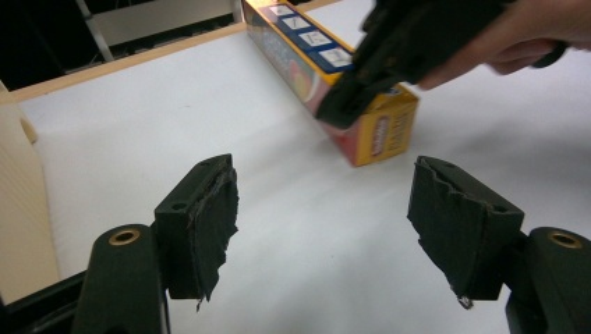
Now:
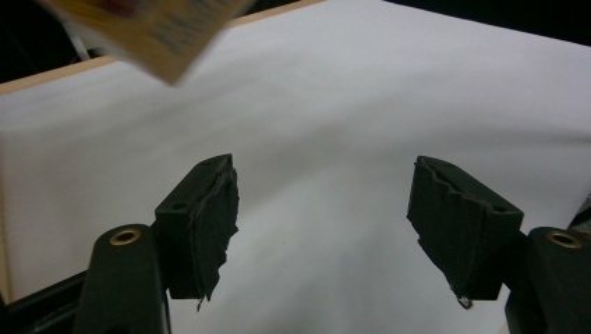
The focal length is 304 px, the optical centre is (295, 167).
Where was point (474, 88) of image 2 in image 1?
[517, 89]
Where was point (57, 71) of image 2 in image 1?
[89, 71]
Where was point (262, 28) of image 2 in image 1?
hidden
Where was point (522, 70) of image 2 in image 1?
[569, 69]
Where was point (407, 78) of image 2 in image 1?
hidden
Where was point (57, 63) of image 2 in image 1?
[81, 60]
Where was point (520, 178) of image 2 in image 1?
[578, 188]
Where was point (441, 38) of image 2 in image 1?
hidden
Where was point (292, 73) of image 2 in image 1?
hidden
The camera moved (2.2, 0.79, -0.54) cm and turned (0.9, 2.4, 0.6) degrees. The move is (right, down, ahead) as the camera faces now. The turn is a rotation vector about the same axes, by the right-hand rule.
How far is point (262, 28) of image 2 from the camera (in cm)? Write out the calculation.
Match in image 1: hidden, so can't triangulate
Estimated depth: about 50.4 cm
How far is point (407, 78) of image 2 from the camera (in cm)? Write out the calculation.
Match in image 1: hidden, so can't triangulate
Estimated depth: about 35.7 cm
